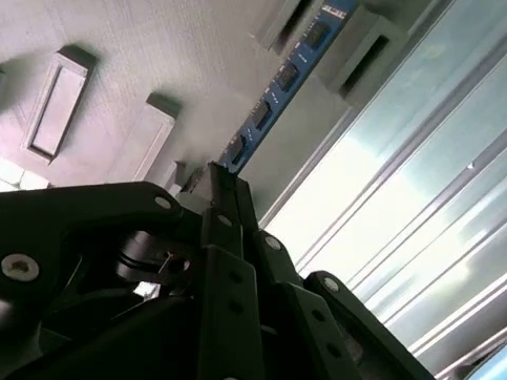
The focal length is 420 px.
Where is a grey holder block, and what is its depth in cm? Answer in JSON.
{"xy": [71, 66], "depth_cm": 19.4}
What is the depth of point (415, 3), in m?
0.185
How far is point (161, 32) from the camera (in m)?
0.195
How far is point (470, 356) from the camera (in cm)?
30.2
